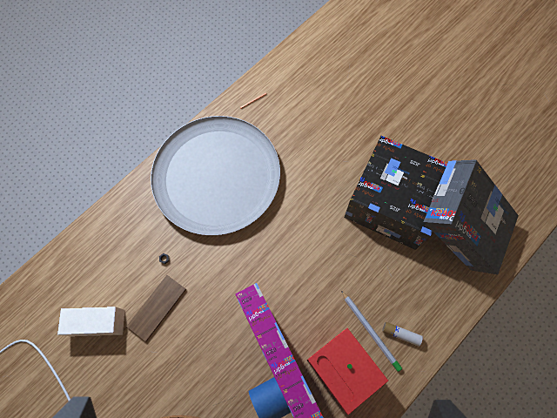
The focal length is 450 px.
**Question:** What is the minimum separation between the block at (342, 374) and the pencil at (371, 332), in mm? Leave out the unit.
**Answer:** 22

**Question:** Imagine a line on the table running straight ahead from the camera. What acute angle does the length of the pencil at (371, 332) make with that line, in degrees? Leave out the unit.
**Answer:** 30

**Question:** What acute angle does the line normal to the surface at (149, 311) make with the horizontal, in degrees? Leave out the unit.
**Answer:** 90

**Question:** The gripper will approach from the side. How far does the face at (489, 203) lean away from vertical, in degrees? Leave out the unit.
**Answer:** 47

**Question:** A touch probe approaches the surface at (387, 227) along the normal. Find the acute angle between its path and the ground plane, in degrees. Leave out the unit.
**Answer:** 0

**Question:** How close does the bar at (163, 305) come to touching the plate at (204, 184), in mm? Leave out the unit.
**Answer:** 67

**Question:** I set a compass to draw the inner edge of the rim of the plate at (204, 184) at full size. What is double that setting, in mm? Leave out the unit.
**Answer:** 189

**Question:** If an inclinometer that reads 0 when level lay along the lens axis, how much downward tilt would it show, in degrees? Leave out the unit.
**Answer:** 71

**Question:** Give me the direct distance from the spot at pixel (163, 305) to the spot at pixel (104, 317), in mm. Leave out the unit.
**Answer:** 76

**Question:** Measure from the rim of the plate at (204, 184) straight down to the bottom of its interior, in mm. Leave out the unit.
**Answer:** 14

